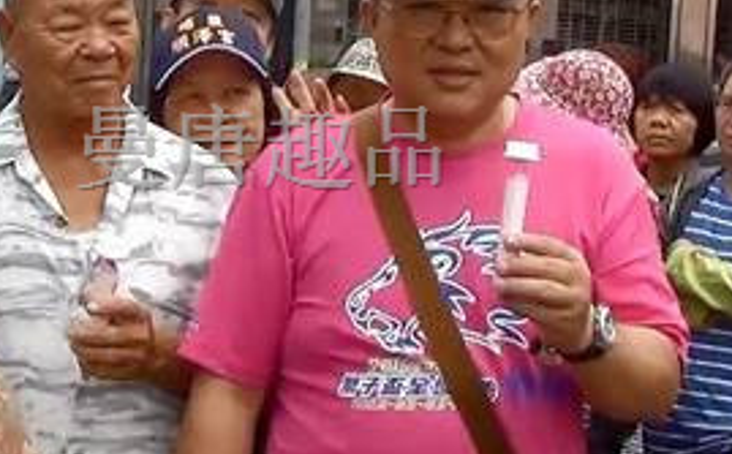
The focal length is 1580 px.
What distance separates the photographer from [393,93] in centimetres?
230

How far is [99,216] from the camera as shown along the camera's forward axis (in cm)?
242

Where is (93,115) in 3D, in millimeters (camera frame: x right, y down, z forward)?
(-420, -172, 2418)

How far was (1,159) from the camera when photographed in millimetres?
2396

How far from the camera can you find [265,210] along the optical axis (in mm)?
2239

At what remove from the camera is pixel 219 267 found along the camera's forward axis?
2267 mm

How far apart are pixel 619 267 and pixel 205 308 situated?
1.91ft

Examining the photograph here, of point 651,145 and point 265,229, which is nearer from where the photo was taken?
point 265,229

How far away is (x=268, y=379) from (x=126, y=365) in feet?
0.66

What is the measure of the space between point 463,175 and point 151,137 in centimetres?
55

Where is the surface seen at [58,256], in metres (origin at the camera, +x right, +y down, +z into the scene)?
(-0.46, 0.05, 2.36)

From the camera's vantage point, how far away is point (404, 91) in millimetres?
2232

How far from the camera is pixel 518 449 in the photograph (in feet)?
7.09

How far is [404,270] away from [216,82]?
137 centimetres

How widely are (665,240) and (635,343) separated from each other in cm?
185

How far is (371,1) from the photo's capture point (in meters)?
2.39

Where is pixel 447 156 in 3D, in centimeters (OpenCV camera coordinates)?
(12, -10, 226)

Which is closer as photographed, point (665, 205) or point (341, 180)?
point (341, 180)

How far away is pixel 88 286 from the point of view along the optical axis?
2.27m

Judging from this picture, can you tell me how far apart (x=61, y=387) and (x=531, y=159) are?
30.1 inches

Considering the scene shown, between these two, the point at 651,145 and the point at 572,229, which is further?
the point at 651,145
